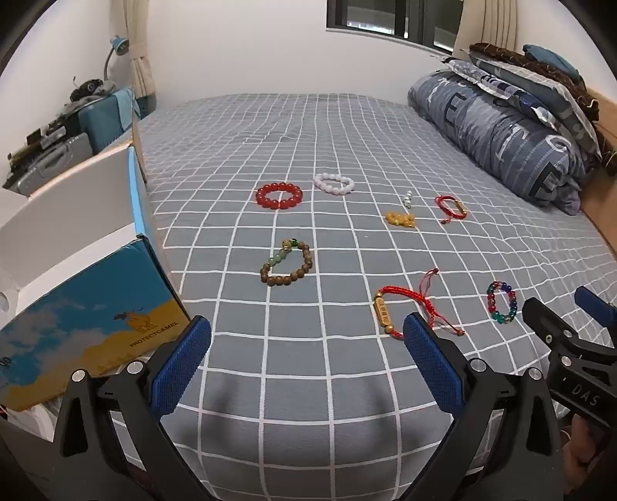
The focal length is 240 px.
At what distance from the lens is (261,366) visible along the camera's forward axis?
170mm

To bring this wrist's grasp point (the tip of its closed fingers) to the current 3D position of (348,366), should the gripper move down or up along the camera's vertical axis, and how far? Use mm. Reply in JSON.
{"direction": "down", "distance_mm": 56}

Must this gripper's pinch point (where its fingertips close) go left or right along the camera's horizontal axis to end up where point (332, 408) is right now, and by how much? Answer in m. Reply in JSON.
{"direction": "right", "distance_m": 0.019}

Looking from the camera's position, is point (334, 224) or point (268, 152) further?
point (268, 152)

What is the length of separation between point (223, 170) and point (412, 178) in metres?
0.40

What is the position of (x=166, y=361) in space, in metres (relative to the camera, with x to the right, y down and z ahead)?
(-0.049, 0.038, 0.066)

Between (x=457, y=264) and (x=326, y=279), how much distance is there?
179mm

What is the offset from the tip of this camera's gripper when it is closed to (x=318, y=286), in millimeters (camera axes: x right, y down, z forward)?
(12, -1, 105)

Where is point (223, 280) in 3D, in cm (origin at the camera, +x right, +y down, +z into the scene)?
(-8.8, 2.8, 23.7)

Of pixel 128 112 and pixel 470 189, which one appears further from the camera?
pixel 128 112

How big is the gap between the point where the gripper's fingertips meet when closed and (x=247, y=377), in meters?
0.08

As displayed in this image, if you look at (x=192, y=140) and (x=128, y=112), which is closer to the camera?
(x=192, y=140)

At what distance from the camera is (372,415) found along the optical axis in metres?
0.14

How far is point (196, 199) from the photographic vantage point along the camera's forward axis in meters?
0.35

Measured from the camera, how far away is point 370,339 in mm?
192

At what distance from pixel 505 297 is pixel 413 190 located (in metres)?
0.26

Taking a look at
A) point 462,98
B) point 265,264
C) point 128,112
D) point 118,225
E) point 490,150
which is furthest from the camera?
point 128,112

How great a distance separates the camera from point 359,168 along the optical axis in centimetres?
47.8

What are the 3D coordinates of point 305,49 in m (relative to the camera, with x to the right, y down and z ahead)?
(-0.006, -0.998, 0.842)

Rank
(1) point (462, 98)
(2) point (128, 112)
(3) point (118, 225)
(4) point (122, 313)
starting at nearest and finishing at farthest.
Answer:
(4) point (122, 313) → (3) point (118, 225) → (1) point (462, 98) → (2) point (128, 112)

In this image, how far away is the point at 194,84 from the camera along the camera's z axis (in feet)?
3.06

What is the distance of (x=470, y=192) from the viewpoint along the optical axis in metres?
0.43

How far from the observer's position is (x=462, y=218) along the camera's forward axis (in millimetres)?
342

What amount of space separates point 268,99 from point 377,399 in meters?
1.18

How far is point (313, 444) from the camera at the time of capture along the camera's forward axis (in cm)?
12.4

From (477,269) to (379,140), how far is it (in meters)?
0.57

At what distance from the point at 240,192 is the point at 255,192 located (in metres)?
0.03
